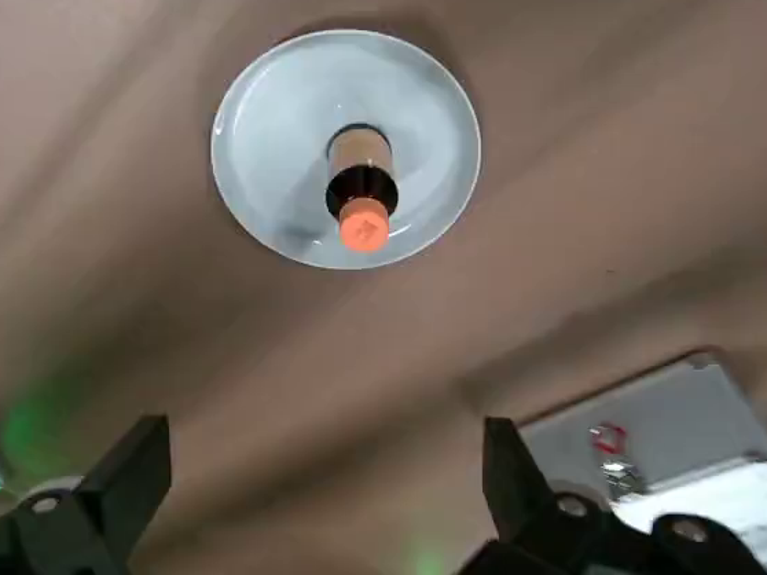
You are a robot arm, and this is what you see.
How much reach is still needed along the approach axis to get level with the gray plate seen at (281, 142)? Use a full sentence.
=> The forward offset of the gray plate seen at (281, 142) from the gripper's fingertips along the gripper's pointing direction is 226 millimetres.
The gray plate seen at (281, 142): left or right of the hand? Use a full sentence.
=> The side of the gripper that the gray plate seen at (281, 142) is on is the left.
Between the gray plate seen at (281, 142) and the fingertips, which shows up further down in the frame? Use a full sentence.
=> In the frame, the fingertips appear further down.
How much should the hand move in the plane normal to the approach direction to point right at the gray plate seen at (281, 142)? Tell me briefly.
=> You'd move 49 millimetres to the left and 99 millimetres up.
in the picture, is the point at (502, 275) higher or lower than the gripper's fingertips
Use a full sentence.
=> In the picture, the point at (502, 275) appears higher than the gripper's fingertips.
